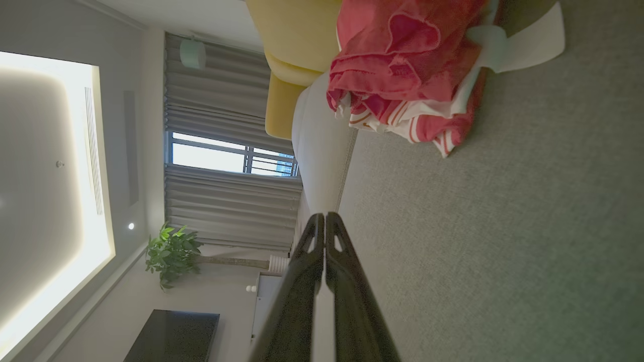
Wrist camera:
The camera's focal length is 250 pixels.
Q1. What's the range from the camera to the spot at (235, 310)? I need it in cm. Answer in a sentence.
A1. The camera sees the spot at (235, 310) at a depth of 296.9 cm.

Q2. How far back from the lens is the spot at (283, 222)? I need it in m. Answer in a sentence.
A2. In camera coordinates, the spot at (283, 222) has a depth of 4.106 m.

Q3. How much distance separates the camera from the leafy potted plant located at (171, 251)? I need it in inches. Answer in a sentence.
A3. Looking through the camera, the leafy potted plant located at (171, 251) is about 123.2 in away.

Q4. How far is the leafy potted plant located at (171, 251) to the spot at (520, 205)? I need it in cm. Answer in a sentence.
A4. A straight line from the leafy potted plant located at (171, 251) to the spot at (520, 205) would be 368.0 cm long.

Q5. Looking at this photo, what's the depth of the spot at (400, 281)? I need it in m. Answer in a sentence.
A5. From the viewpoint of this photo, the spot at (400, 281) is 0.204 m away.

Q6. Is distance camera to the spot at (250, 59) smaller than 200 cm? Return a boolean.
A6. false

